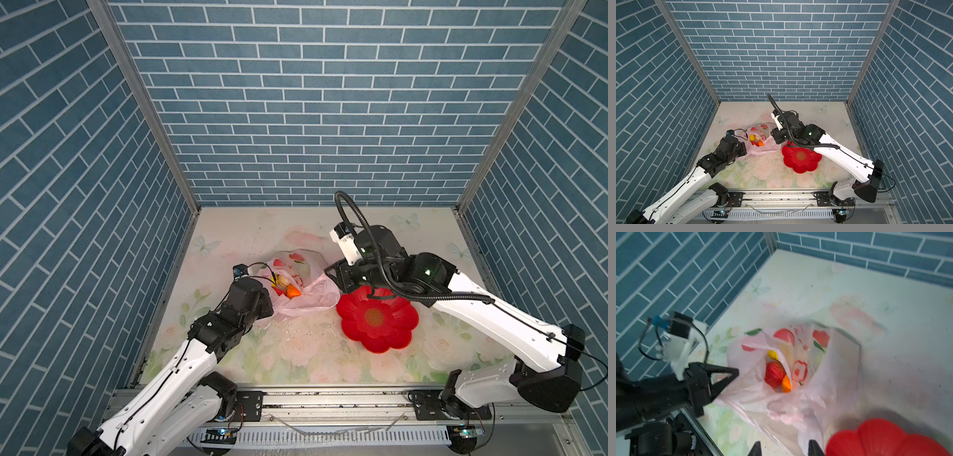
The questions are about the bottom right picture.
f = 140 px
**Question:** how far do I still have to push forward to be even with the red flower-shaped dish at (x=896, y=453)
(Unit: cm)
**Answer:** The forward offset of the red flower-shaped dish at (x=896, y=453) from the gripper's fingertips along the gripper's axis is 12.3 centimetres.

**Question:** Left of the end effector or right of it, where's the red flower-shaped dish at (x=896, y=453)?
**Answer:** In the photo, the red flower-shaped dish at (x=896, y=453) is found to the right of the gripper.

